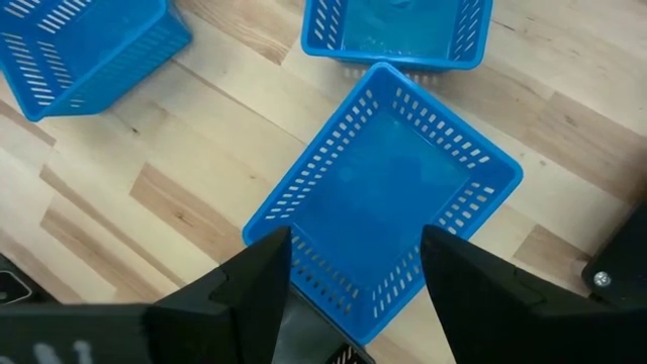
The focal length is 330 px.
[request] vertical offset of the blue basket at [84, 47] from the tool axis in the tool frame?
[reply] It's 2.7 in up in the gripper's frame.
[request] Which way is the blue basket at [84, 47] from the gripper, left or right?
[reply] Easy: left.
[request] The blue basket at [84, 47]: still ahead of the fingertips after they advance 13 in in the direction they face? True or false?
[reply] False.
